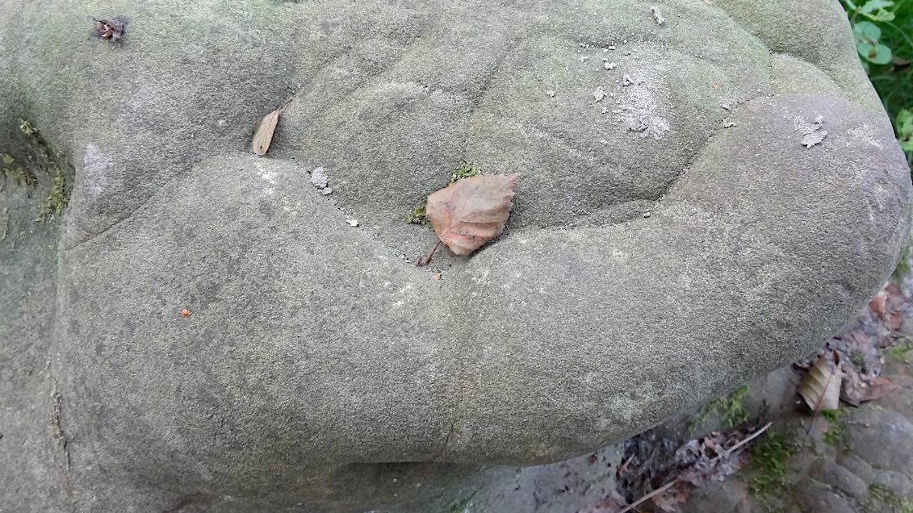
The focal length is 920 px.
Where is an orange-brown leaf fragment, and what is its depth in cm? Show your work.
Location: (471, 210)
Edges: (437, 234), (519, 178)
Span in the image = sqrt((519 - 437)^2 + (234 - 178)^2) = 99 px
Actual span ≈ 4.7 cm
Depth = focal length * actual span / span in the image = 920 * 4.7 / 99 = 43.7 cm
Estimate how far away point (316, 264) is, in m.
0.422
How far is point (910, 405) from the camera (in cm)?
62.2
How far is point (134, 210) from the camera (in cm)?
44.5
